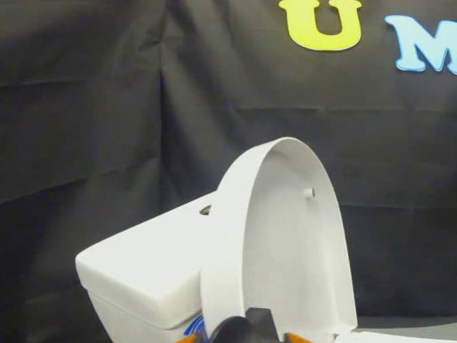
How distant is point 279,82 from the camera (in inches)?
44.02

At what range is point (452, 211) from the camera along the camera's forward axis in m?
0.86

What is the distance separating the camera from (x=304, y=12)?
3.492ft

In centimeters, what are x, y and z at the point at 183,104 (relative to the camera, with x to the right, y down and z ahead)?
(-19.8, -35.0, 123.7)

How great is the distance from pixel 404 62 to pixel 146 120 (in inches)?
43.93

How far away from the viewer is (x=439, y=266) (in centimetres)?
87.3

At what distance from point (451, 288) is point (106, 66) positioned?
5.951 feet

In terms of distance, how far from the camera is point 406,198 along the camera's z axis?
3.078 feet

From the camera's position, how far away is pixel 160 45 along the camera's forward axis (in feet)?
4.19

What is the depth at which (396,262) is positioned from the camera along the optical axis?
94.9 cm

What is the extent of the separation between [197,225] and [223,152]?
2.938ft

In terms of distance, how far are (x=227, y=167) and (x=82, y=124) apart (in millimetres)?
623

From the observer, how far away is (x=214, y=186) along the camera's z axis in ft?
3.96

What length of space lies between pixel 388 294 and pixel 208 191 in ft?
3.08

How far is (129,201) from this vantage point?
44.28 inches

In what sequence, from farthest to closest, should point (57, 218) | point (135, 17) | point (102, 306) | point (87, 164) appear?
1. point (135, 17)
2. point (87, 164)
3. point (57, 218)
4. point (102, 306)

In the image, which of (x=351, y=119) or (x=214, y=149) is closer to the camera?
(x=351, y=119)

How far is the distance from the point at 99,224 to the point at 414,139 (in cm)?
125.7

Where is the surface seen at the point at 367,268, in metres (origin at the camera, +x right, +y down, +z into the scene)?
(0.567, 0.431, 0.995)

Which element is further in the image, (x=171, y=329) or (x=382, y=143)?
(x=382, y=143)

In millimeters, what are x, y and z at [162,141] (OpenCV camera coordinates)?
(-298, -164, 1284)

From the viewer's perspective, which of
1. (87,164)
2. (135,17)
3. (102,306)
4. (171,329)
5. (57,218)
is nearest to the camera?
(171,329)
